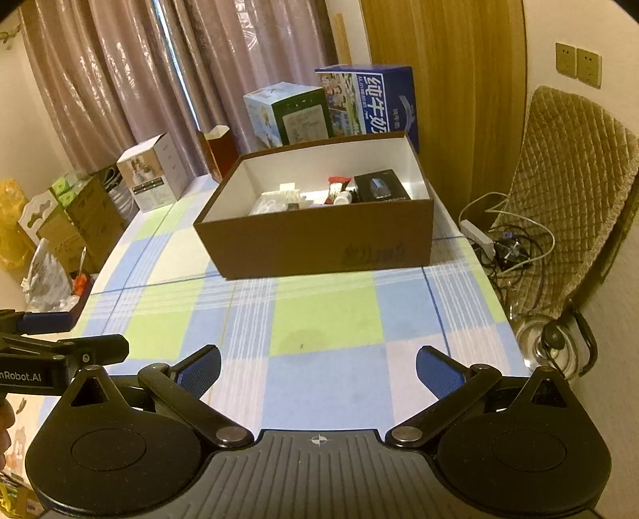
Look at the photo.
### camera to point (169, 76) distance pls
1162 mm

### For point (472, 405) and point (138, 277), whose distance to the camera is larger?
point (138, 277)

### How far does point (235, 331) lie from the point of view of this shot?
411 mm

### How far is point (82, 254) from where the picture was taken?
1040 mm

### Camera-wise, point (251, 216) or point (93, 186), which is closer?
point (251, 216)

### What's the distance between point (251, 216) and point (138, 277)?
353 mm

